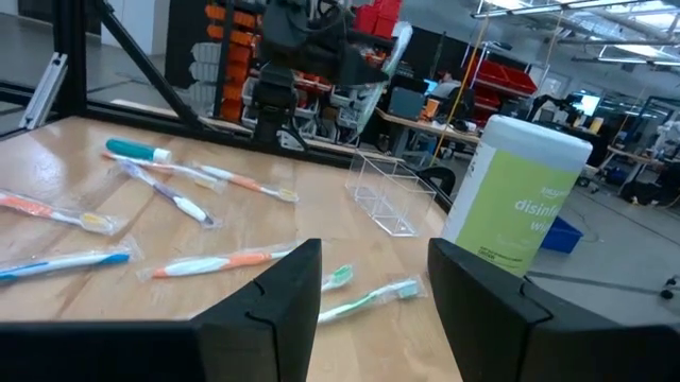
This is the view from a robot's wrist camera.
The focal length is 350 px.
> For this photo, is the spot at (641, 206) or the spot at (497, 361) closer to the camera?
the spot at (497, 361)
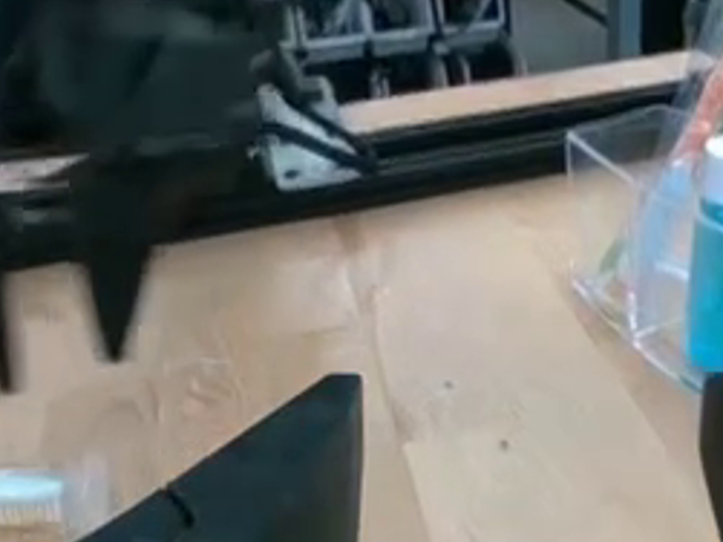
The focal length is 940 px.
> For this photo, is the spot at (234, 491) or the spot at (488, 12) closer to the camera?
the spot at (234, 491)
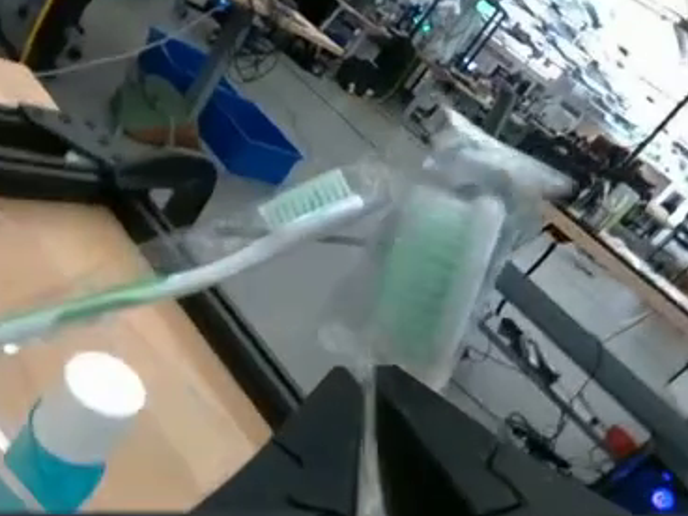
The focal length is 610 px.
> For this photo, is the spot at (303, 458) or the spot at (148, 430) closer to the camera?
the spot at (303, 458)
